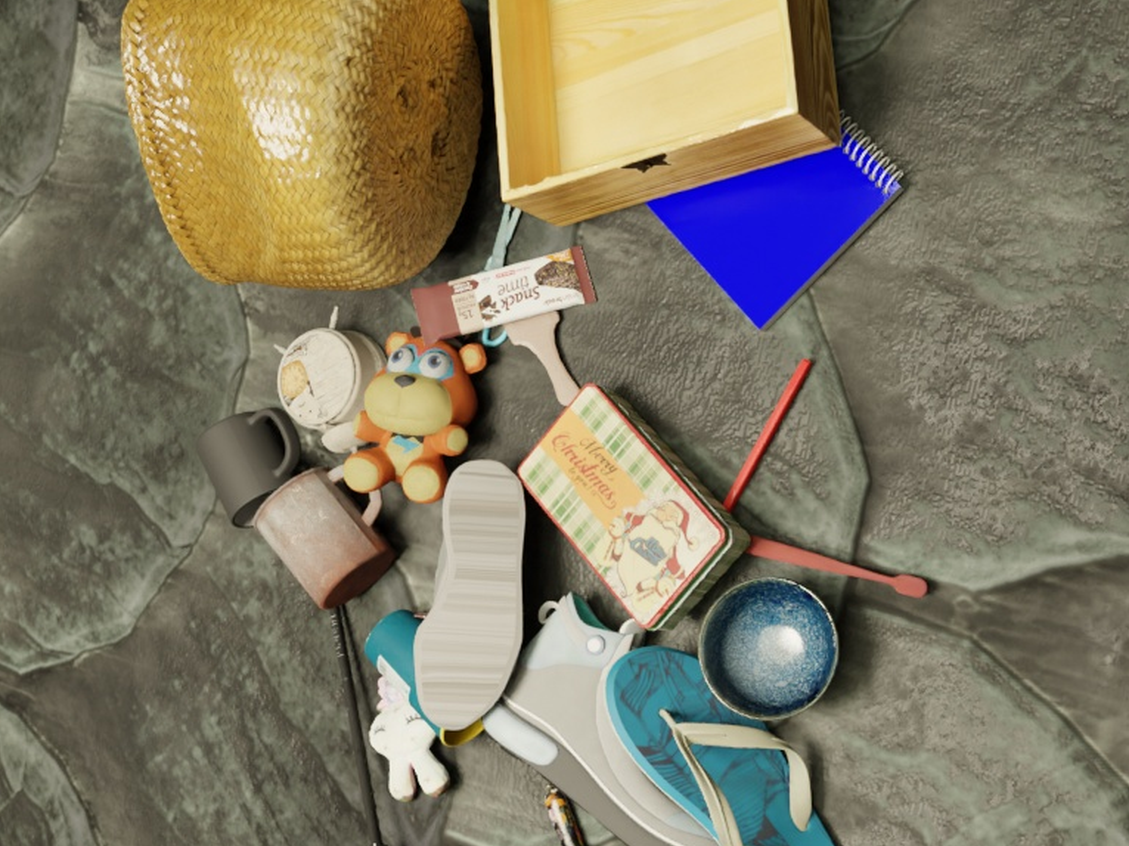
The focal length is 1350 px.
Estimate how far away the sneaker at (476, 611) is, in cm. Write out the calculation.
Opposite edges: (503, 463), (450, 730)
Actual size parallel to the image plane ~ 24.0 cm
Size in the image = sqrt((503 - 450)**2 + (730 - 463)**2) = 272 px
Depth = focal length * actual size / size in the image = 1350 * 24.0 / 272 = 119.1 cm
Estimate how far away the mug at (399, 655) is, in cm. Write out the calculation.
Opposite edges: (382, 618), (456, 746)
Actual size parallel to the image plane ~ 13.4 cm
Size in the image = sqrt((456 - 382)**2 + (746 - 618)**2) = 148 px
Depth = focal length * actual size / size in the image = 1350 * 13.4 / 148 = 122.2 cm
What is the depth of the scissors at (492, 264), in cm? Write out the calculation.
Opposite edges: (507, 204), (489, 347)
Actual size parallel to the image plane ~ 13.3 cm
Size in the image = sqrt((507 - 489)**2 + (347 - 204)**2) = 144 px
Depth = focal length * actual size / size in the image = 1350 * 13.3 / 144 = 124.7 cm
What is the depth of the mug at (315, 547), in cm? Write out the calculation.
Opposite edges: (289, 479), (374, 584)
Actual size parallel to the image plane ~ 12.6 cm
Size in the image = sqrt((374 - 289)**2 + (584 - 479)**2) = 135 px
Depth = focal length * actual size / size in the image = 1350 * 12.6 / 135 = 126.0 cm
